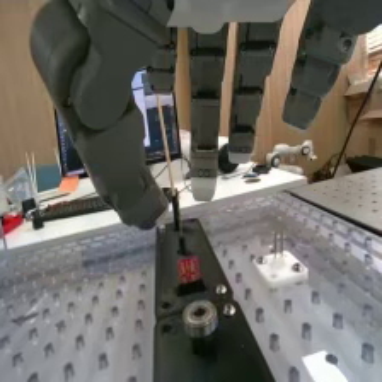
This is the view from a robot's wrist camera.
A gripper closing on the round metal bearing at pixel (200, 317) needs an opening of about 2.3 cm.
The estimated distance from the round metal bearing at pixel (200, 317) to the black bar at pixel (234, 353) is 2.7 cm.
